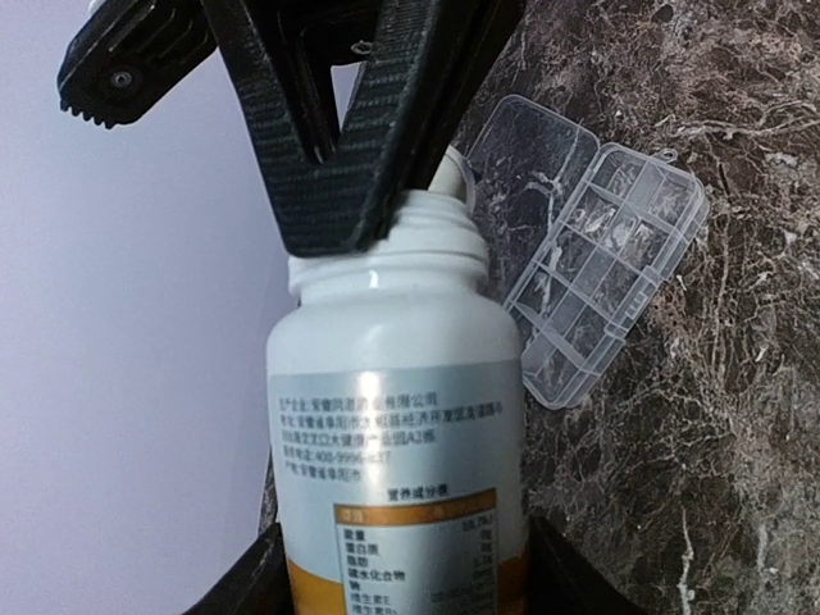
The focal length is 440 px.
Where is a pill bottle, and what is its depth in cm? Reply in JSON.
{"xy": [397, 390], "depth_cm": 6.2}
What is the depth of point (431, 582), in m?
0.060
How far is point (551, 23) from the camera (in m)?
0.278
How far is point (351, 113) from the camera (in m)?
0.063
